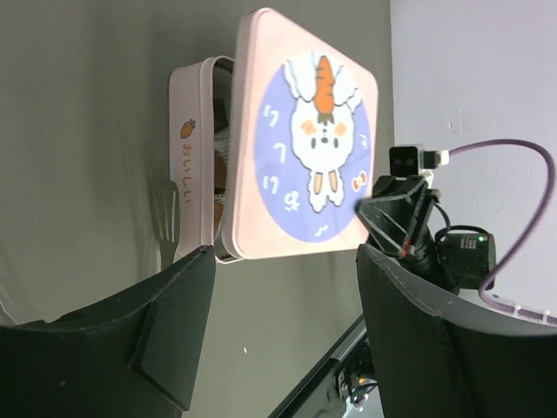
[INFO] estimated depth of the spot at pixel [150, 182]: 0.301 m
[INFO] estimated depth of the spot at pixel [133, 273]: 0.293 m
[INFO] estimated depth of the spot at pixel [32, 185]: 0.229 m
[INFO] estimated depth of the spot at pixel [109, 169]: 0.271 m
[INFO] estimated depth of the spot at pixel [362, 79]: 0.337 m
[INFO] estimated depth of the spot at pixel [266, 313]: 0.447 m
